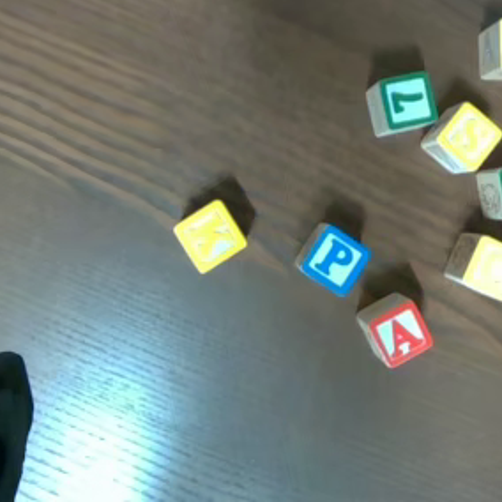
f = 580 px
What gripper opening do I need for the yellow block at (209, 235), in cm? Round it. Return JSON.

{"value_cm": 3}

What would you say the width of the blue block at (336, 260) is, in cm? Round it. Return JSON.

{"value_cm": 3}

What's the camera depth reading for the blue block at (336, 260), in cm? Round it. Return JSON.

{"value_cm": 32}

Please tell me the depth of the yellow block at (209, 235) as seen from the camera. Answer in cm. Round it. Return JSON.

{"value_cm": 32}

